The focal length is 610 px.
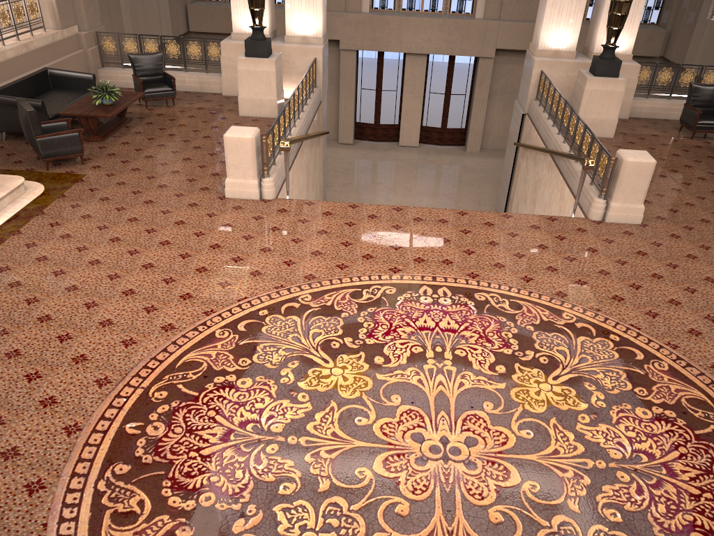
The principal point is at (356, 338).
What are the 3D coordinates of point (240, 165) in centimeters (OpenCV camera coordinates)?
(-146, -217, 773)

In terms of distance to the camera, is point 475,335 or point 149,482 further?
point 475,335

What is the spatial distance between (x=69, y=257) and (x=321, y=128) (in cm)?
699

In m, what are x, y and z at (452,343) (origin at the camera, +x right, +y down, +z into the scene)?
(0.85, 0.04, 5.50)

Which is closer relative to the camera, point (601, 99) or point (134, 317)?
point (134, 317)

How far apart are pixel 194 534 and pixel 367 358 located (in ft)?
6.99

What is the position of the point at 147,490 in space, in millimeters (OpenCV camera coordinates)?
(-1365, 992, 4003)

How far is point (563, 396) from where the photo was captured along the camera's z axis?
16.2 ft

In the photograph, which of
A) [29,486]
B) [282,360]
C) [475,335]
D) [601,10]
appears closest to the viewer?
[29,486]

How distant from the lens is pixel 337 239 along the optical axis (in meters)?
7.11

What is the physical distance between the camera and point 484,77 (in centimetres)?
1786

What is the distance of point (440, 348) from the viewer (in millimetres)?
5423

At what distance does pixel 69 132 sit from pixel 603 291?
7.17 meters

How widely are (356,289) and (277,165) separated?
298 centimetres

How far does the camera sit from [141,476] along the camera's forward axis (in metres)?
4.10

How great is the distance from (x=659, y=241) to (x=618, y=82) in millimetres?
4326

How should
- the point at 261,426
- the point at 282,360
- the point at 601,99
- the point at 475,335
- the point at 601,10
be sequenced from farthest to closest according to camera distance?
the point at 601,10, the point at 601,99, the point at 475,335, the point at 282,360, the point at 261,426

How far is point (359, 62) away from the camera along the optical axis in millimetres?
18330

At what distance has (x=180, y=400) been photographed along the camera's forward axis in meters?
4.73

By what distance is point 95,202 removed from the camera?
25.2 ft

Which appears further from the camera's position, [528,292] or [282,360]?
[528,292]

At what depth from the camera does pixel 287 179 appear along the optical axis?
7826mm

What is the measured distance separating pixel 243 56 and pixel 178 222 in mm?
4786
